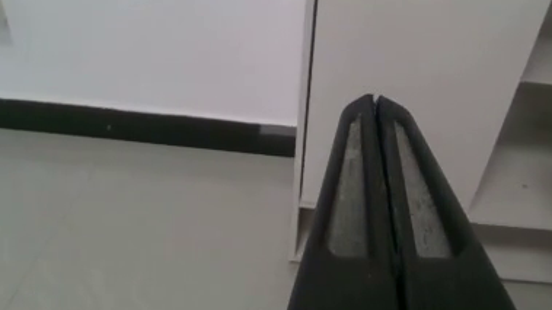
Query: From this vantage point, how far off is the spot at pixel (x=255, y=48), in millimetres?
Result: 872
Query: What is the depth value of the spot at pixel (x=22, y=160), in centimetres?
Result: 96.9
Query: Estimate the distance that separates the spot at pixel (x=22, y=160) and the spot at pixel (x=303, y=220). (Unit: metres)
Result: 0.572
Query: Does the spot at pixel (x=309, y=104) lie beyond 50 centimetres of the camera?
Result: yep
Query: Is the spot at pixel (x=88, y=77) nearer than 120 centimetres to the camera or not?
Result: yep
